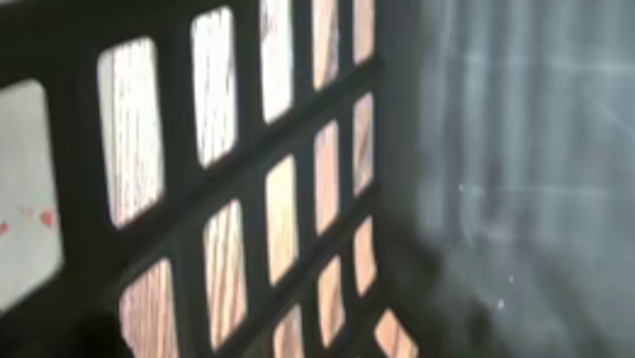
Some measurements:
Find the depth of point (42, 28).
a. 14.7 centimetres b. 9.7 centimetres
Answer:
b
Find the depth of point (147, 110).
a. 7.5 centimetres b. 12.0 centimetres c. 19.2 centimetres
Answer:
b
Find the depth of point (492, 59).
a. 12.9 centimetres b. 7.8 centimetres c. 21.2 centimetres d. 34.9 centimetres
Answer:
c
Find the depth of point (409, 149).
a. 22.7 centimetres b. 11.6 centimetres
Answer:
a
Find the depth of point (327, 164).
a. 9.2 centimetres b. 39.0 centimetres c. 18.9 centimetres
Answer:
c
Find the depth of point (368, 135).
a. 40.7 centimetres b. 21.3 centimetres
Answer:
b
